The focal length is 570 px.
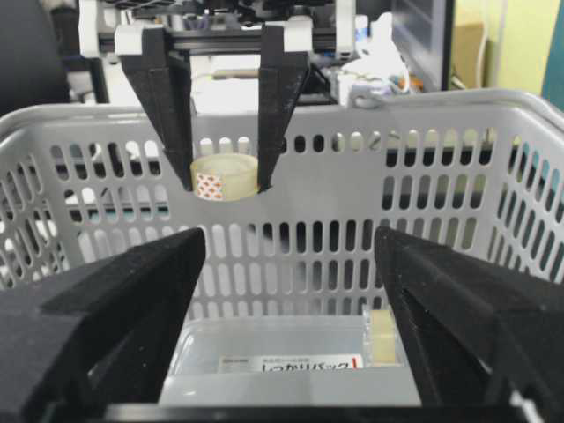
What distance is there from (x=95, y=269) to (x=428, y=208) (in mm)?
311

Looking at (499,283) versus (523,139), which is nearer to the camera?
(499,283)

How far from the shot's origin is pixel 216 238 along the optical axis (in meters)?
0.381

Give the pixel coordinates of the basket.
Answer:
(493, 185)

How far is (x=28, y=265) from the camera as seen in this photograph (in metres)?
0.349

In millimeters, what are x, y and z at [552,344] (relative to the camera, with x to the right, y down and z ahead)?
(37, 17, 78)

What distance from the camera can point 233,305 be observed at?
0.421 metres

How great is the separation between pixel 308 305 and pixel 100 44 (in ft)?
0.760

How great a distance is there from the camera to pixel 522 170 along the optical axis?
34.6 cm

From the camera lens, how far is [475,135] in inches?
14.67

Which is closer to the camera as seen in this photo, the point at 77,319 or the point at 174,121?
the point at 77,319

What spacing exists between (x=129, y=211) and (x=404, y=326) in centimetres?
27.6

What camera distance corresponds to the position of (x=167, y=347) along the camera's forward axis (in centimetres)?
12.7

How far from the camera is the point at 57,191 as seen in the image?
1.256ft

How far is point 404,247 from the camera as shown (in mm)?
128

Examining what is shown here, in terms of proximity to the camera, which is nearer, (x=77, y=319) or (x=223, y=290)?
(x=77, y=319)

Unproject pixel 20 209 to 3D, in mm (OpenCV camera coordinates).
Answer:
(-156, -6, 346)

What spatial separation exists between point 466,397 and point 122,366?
0.070 m
